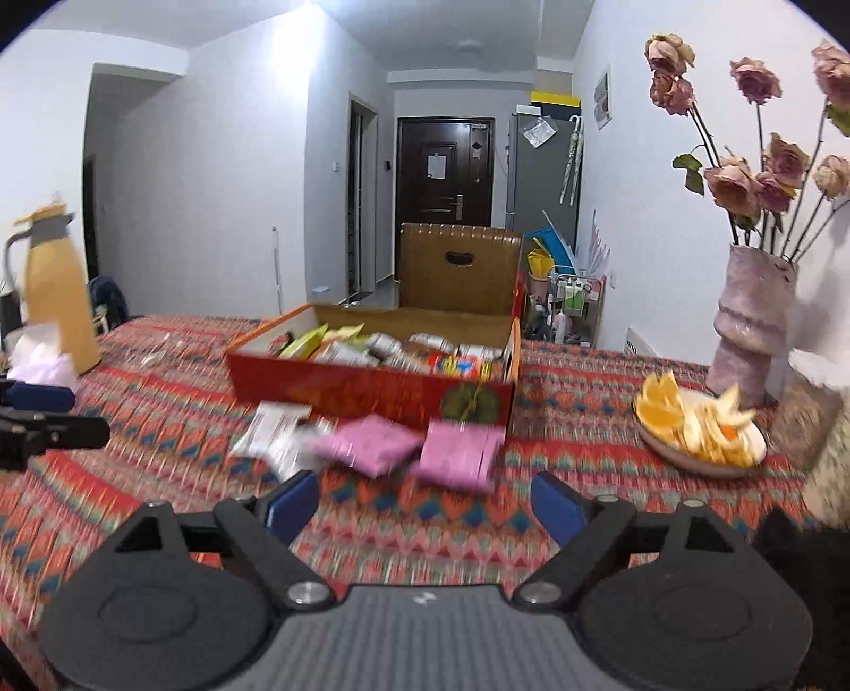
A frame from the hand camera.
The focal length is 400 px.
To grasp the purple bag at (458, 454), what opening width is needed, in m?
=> Somewhere near 0.062 meters.
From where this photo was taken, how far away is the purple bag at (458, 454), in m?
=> Estimated at 0.330 meters.
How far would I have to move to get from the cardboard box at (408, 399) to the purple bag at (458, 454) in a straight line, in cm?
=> The distance is about 7.8 centimeters.
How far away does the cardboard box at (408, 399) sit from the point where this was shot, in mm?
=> The cardboard box at (408, 399) sits about 376 millimeters away.
